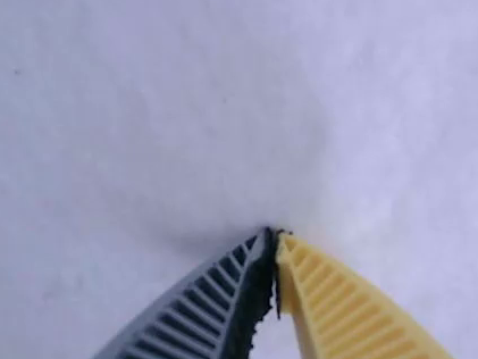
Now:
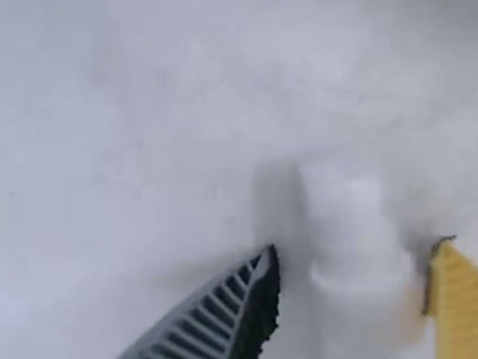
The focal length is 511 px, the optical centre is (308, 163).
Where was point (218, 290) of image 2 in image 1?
on the gripper
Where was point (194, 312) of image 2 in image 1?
on the gripper
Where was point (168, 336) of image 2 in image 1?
on the gripper
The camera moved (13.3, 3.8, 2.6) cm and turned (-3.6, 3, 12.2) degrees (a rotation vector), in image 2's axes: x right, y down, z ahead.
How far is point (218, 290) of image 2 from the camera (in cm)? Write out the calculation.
In image 1: it moves with the camera, so can't triangulate
Depth by eye ≈ 10.5 cm
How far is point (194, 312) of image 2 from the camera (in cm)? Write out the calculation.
In image 1: it moves with the camera, so can't triangulate
Depth by eye ≈ 9.8 cm
